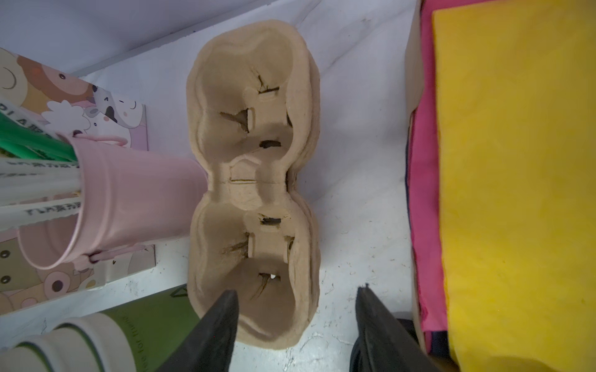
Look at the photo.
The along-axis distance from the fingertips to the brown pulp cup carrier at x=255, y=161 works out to 8.0 cm.
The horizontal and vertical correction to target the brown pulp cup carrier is 2.6 cm left and 3.1 cm up.
